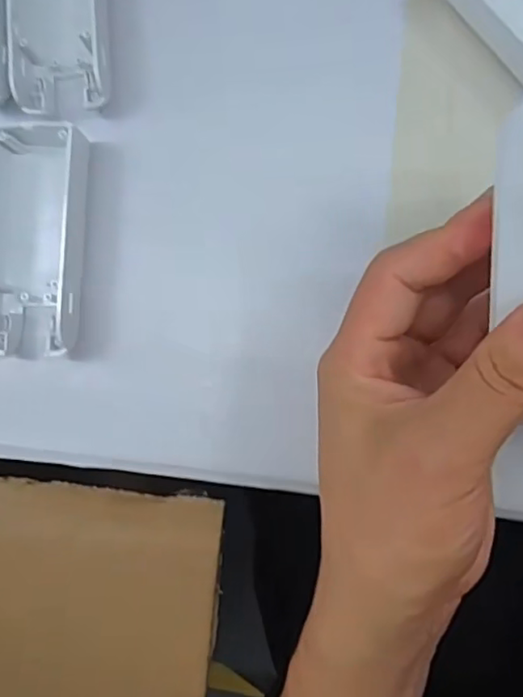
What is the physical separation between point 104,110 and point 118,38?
0.038 meters

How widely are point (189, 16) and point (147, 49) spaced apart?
0.028 meters

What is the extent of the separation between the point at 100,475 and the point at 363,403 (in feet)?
0.502

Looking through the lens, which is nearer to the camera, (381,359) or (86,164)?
(381,359)

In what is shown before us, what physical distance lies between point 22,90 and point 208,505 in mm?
221

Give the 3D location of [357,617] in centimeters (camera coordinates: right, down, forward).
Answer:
(3.2, 9.1, 21.5)

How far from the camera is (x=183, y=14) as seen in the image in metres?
0.304

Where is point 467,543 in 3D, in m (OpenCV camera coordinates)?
(0.062, 0.059, 0.192)

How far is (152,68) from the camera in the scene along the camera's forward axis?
0.304 metres

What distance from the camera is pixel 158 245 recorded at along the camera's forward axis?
0.989 feet

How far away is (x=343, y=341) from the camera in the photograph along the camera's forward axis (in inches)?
8.64

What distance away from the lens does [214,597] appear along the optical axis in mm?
290

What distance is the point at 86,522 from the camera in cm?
30.1

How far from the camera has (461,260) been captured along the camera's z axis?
0.200 meters

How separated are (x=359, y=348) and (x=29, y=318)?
0.175 meters

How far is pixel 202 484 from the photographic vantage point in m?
0.298

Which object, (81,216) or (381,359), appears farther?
(81,216)

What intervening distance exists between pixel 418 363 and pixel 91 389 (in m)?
0.158

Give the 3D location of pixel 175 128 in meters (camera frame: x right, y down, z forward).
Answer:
(-0.044, -0.112, 0.304)

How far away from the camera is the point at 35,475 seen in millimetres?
300
